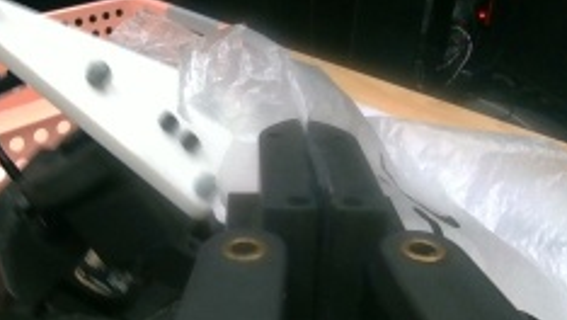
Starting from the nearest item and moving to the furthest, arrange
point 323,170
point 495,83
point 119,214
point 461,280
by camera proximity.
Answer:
point 461,280 → point 323,170 → point 119,214 → point 495,83

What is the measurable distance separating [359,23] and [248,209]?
1719mm

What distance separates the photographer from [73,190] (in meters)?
0.119

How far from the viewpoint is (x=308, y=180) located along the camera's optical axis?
90 millimetres

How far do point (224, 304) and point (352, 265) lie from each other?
0.026m

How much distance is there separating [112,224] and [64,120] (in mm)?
204

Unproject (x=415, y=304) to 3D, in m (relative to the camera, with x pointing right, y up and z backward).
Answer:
(0.015, -0.017, -0.063)

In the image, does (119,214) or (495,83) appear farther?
(495,83)

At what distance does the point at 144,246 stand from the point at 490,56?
197.8 centimetres

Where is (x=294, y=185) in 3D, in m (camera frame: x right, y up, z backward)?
(0.002, -0.004, -0.087)

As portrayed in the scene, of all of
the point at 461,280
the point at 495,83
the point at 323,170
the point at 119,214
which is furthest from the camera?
the point at 495,83

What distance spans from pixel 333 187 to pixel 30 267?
0.094 meters

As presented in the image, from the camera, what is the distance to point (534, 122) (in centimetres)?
174.9

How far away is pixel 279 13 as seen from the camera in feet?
4.701

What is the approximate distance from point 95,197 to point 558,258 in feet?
0.911

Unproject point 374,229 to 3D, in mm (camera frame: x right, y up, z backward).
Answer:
(13, -10, -80)

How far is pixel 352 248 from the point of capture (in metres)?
0.080

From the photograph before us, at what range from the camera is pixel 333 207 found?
80 millimetres

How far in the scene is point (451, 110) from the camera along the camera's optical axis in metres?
0.527

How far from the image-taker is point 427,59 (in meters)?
1.938

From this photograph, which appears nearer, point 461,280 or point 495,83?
point 461,280

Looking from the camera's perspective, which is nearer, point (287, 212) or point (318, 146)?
point (287, 212)

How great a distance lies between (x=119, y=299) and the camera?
0.493 feet
